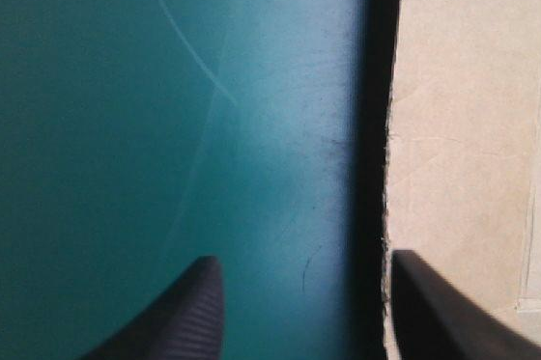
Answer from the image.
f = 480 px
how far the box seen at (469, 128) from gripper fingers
Approx. 0.169 m.
